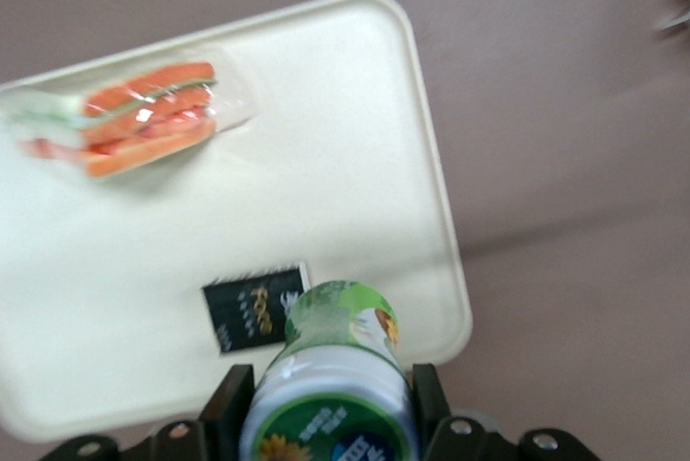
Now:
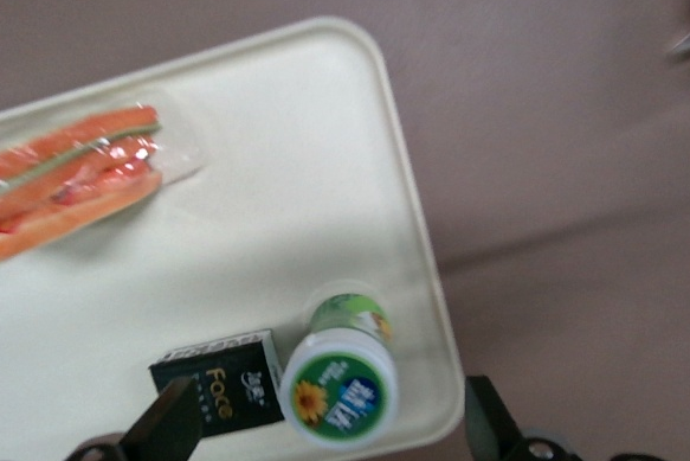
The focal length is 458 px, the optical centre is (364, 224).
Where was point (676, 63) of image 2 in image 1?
[662, 38]
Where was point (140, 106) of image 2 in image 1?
[201, 61]
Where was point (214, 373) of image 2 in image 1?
[258, 293]
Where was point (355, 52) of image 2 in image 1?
[387, 21]
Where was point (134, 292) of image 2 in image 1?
[187, 225]
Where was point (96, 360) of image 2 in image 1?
[151, 285]
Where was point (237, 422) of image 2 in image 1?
[275, 336]
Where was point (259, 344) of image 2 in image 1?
[297, 271]
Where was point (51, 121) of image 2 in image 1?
[120, 73]
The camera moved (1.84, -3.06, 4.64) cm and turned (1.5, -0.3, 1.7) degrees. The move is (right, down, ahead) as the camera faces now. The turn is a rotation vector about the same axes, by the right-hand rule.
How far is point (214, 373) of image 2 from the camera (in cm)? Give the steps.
Match in image 1: (258, 293)
Lens distortion: small
Without the rotation = (258, 293) rotated by (-1.5, 0.3, -1.7) degrees = (262, 308)
Shift in y = 308 - 373 = -65 px
Pixels from centre = 308 - 224 = 84 px
Depth = (focal length * move down - pixels from centre * move ahead) / shift = (458 * (-3.06) - 84 * 4.64) / (-65) = (-1401.48 - 389.76) / (-65) = -1791.24 / (-65) = 27.6 cm
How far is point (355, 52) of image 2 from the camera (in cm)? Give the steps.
Match in image 1: (387, 21)
Lens distortion: small
Without the rotation = (387, 21) rotated by (-1.5, 0.3, -1.7) degrees = (383, 35)
Shift in x = 383 - 355 = 28 px
Pixels from centre = 383 - 364 = 19 px
Depth = (focal length * move right - pixels from centre * move ahead) / shift = (458 * 1.84 - 19 * 4.64) / 28 = (842.72 - 88.16) / 28 = 754.56 / 28 = 26.9 cm
